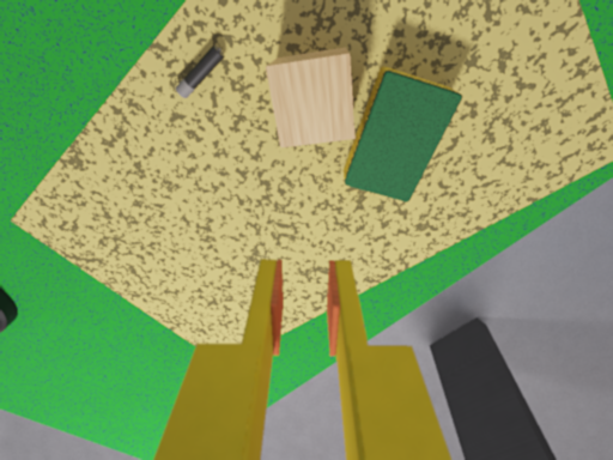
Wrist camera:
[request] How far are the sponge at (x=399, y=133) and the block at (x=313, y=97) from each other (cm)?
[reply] around 7.1 centimetres
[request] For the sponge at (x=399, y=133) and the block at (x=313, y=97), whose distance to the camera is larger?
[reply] the sponge
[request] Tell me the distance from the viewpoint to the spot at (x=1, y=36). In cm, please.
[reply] around 23.6 centimetres
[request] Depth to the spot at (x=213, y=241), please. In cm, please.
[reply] around 32.6 centimetres
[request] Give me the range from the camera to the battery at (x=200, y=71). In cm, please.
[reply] around 23.1 centimetres
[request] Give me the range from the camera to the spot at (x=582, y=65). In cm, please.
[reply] around 22.6 centimetres
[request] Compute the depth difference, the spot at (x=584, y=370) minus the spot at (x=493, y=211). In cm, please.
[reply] around 148.9 centimetres
